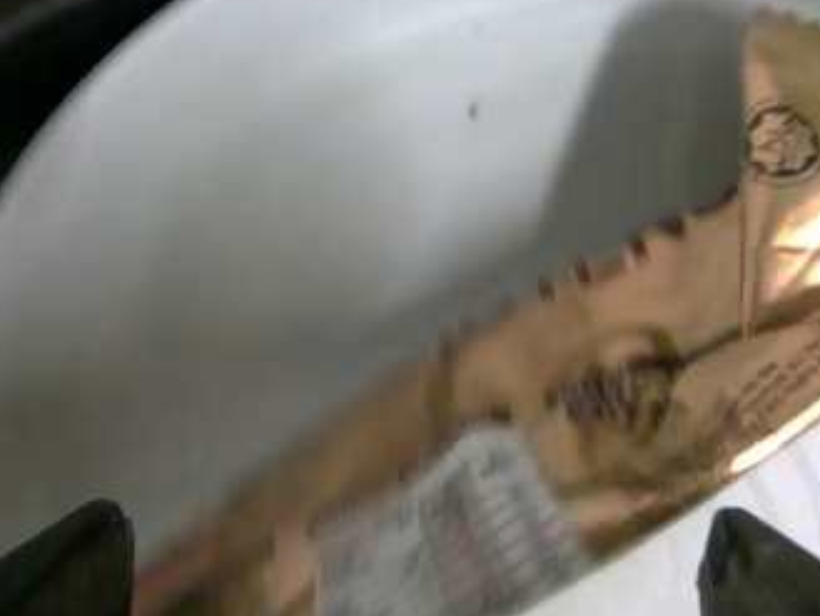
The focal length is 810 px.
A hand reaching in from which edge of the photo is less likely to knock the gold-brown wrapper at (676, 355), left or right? left
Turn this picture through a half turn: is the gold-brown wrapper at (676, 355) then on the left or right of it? left
